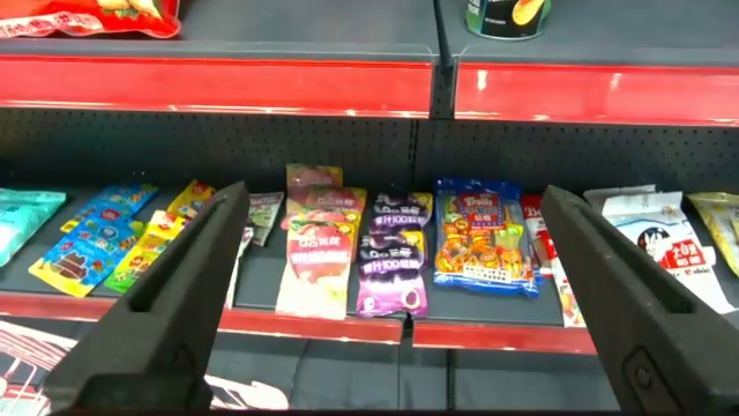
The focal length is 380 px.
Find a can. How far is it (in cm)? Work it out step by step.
Location: (499, 19)
Opposite edges: (465, 20), (543, 20)
Size in the image = 543 − 465 = 78 px
Actual size ≈ 5.9 cm
Distance from the camera = focal length × actual size ÷ size in the image = 380 × 5.9 ÷ 78 = 28.7 cm
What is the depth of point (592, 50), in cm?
26.8
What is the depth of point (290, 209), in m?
0.702
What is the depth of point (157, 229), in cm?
69.1
